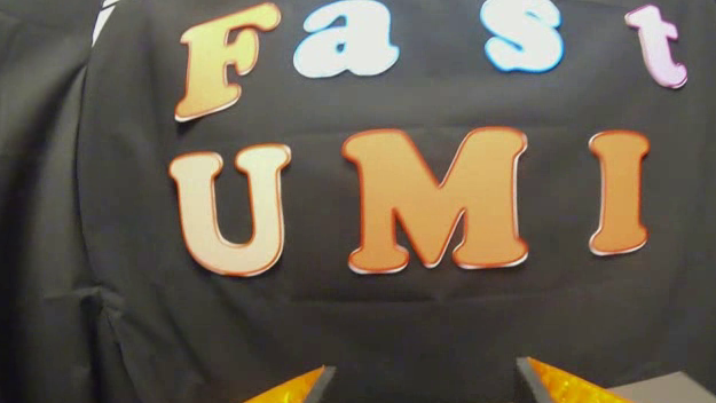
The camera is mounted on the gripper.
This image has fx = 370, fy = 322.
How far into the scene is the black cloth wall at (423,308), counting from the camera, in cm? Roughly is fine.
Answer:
Around 72 cm
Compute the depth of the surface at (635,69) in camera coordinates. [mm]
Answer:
Around 664 mm
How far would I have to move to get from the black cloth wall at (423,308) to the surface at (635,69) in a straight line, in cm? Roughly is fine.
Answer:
Around 84 cm
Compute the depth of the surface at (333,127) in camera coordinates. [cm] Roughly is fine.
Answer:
Around 76 cm
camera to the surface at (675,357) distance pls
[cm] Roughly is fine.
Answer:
Around 63 cm
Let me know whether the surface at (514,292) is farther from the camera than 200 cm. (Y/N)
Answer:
N
